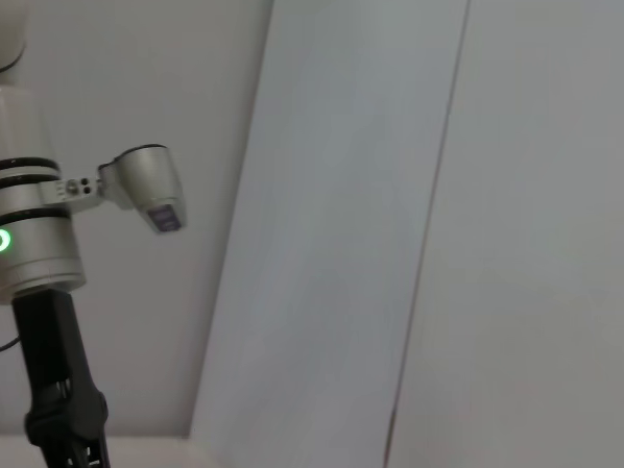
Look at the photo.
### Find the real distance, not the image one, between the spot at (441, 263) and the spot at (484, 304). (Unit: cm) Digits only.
5.9

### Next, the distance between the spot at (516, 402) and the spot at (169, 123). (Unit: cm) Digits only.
54.3

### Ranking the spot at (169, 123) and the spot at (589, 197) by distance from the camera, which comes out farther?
spot at (169, 123)

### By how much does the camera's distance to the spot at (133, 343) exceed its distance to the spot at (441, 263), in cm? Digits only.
27.9

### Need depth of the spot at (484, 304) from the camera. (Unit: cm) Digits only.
52.5

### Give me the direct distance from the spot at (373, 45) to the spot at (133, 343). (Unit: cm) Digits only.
49.0

